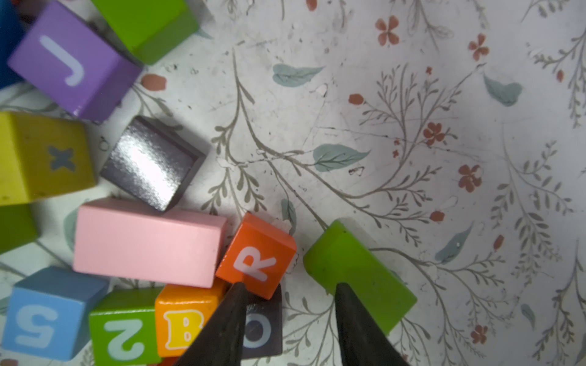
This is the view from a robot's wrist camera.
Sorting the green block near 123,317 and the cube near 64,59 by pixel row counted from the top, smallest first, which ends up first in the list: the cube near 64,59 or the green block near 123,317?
The cube
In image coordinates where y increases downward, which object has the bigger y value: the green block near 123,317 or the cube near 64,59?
The green block
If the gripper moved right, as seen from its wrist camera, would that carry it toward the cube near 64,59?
No
